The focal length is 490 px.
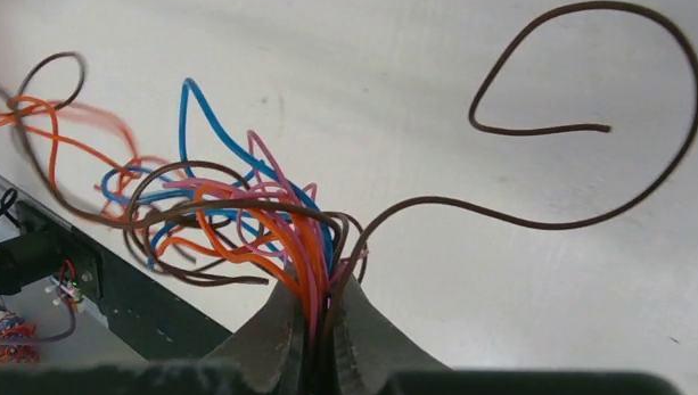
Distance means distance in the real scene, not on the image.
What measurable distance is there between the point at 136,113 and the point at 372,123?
0.838 ft

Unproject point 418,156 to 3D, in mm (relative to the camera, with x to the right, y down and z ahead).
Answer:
(42, -25, 302)

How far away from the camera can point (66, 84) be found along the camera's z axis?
0.505 meters

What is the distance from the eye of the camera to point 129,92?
0.447m

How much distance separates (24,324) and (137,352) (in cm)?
37.1

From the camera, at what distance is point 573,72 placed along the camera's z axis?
243 mm

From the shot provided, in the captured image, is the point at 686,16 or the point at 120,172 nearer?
the point at 686,16

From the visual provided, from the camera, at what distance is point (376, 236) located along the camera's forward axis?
33.7 cm

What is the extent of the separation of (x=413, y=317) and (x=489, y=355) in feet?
0.178

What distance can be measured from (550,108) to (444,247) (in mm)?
103

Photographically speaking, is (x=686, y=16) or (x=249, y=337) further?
(x=686, y=16)

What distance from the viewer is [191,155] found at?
0.422 metres

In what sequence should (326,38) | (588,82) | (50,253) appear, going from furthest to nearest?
(50,253) > (326,38) > (588,82)

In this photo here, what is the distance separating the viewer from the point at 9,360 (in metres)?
0.808

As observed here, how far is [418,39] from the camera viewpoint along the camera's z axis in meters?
0.281

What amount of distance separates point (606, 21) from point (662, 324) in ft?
0.501

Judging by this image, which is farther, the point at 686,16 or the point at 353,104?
the point at 353,104

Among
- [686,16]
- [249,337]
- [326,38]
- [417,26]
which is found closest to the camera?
[249,337]

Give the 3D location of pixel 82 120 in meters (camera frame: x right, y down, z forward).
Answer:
(-0.283, -0.082, 0.507)

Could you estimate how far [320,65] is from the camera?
322 millimetres

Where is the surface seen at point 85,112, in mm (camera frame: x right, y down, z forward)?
(-274, -89, 498)

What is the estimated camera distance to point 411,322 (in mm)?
342

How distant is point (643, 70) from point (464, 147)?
0.303ft
